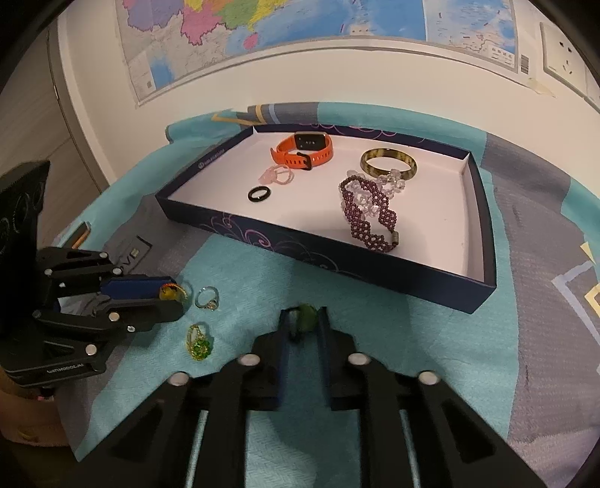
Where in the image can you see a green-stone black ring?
[306,319]

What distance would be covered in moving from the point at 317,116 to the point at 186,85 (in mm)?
346

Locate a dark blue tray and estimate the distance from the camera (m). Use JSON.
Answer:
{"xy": [337, 258], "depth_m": 0.137}

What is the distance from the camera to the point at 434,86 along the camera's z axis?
0.206 m

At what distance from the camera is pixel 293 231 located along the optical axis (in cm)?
13.7

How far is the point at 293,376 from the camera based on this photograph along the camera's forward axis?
111 mm

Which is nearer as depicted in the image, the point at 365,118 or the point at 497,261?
the point at 497,261

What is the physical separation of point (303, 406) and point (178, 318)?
0.331 feet

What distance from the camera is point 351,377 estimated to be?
70 mm

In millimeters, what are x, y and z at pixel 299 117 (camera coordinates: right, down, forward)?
(-3, -230, 322)

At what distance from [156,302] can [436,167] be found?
0.968 ft

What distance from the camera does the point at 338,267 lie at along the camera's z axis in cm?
14.4

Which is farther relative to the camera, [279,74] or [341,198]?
[279,74]

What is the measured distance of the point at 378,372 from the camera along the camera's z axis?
0.224 feet

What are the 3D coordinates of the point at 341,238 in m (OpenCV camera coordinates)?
(0.030, -0.015, 0.167)

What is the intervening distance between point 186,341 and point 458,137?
374mm

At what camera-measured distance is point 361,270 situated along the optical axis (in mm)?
134

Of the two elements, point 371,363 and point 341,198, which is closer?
point 371,363

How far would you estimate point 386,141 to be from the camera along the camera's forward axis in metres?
0.231
